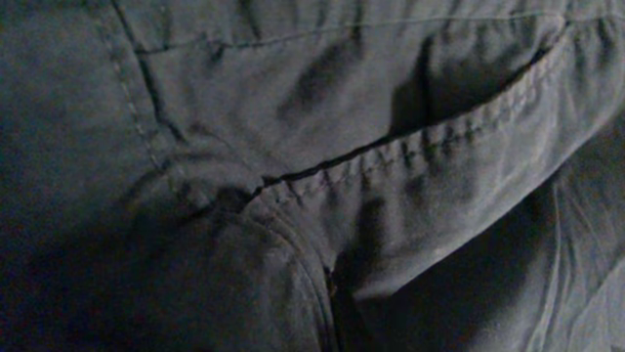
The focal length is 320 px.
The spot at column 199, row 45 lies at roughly 4.5 in from the camera.
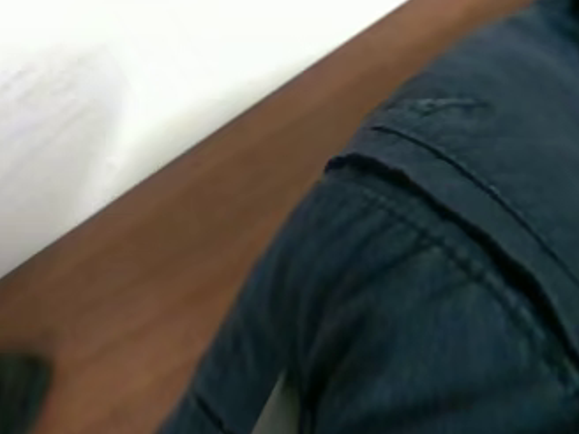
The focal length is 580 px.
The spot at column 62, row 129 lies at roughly 15.4 in from the camera.
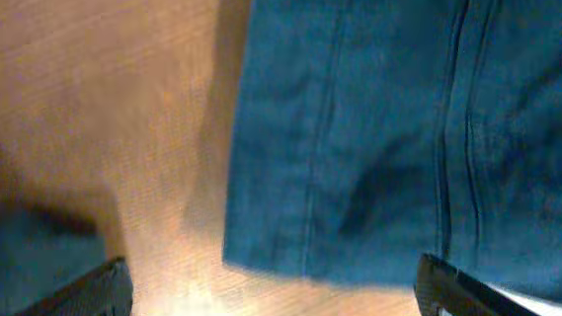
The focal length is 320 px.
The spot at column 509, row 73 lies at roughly 6.0 in from the camera.
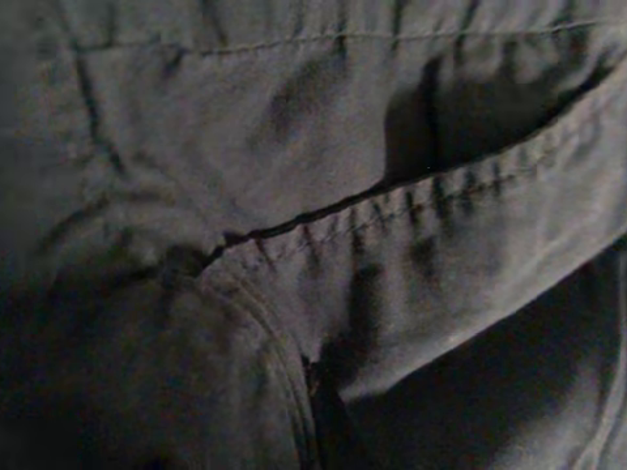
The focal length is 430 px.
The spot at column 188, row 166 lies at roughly 4.8 in from the camera.
